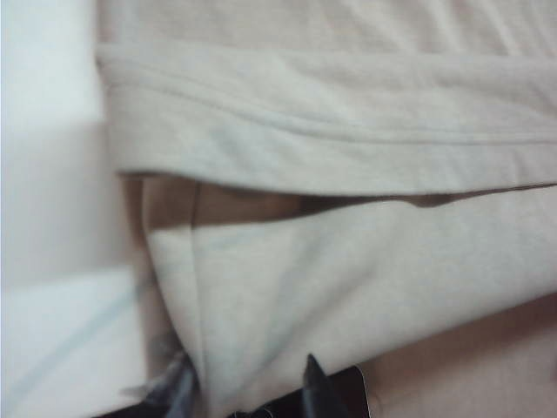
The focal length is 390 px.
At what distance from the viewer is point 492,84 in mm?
179

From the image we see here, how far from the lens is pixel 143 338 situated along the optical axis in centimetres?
11.8

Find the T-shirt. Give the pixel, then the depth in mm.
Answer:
(331, 131), 142 mm

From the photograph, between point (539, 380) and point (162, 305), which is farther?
point (539, 380)

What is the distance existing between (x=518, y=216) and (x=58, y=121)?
18.5 centimetres

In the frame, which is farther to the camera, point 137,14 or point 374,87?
point 374,87

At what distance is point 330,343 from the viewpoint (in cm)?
13.3

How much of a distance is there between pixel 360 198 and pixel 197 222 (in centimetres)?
6.2

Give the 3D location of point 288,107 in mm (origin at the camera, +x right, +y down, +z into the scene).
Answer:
(1, -35, 133)

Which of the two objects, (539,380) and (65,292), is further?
(539,380)

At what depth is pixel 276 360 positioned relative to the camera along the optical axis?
4.92 inches

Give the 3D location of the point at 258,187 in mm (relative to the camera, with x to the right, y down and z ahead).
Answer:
(-9, -7, 121)

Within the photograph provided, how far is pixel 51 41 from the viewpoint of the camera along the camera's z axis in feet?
0.378

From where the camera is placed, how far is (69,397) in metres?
0.109

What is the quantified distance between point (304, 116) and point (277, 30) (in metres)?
0.035

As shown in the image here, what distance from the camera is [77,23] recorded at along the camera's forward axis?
0.119 m

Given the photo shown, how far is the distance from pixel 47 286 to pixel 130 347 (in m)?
0.029

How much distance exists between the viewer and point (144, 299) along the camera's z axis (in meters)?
0.119
